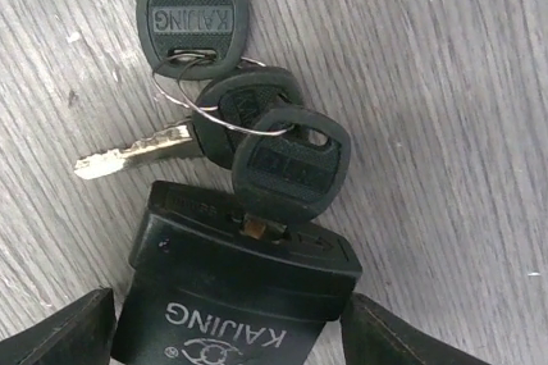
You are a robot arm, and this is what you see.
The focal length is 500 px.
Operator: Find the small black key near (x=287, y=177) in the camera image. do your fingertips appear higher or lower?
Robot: In the camera image, the fingertips appear lower than the small black key near (x=287, y=177).
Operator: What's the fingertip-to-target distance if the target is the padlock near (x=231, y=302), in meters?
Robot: 0.025 m from the fingertips.
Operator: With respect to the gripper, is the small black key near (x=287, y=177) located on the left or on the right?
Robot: Right, as far as I can tell.
